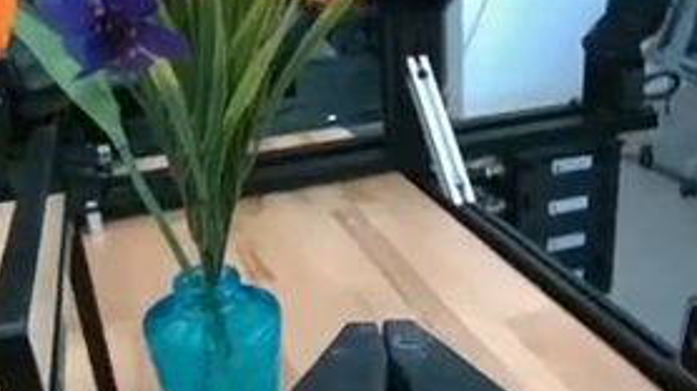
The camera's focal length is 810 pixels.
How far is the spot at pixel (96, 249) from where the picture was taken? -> 69.0cm
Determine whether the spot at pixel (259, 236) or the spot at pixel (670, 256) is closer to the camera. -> the spot at pixel (259, 236)
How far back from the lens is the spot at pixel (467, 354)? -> 51.0cm
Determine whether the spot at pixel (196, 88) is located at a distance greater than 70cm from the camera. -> no
